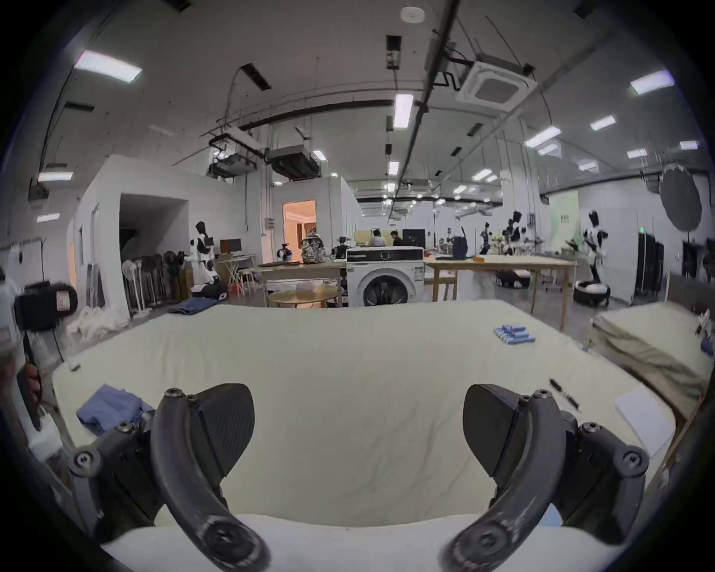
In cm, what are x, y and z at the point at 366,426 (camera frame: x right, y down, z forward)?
(1.9, 27.2, 35.3)

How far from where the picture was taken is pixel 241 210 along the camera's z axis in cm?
581.7

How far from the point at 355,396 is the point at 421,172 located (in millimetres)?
9755

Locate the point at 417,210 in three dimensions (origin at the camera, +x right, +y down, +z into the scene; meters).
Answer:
(2.493, -3.147, 8.192)

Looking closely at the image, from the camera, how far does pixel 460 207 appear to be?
7.547 meters

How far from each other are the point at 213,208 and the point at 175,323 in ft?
17.884

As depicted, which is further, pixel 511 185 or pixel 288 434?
pixel 511 185

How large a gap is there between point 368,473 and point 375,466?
0.058 ft

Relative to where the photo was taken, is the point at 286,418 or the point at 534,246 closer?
the point at 286,418

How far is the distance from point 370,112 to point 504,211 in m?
5.462

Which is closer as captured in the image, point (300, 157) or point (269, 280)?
point (269, 280)

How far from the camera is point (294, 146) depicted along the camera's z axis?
4.704 meters

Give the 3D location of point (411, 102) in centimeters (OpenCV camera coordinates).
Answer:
(94.5, -322.7, 271.3)

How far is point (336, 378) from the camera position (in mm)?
517

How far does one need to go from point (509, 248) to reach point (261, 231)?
6.641 metres

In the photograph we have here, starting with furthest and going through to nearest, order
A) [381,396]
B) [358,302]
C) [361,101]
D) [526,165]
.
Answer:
1. [526,165]
2. [361,101]
3. [358,302]
4. [381,396]

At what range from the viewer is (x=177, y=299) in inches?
145.68

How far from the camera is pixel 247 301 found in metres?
3.587

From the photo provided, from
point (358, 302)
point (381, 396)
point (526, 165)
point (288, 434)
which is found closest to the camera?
point (288, 434)

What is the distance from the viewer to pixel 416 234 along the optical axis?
8113mm

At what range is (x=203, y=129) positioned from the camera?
4.203 m

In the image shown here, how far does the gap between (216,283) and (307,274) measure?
9.179 ft

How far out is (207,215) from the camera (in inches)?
178.87
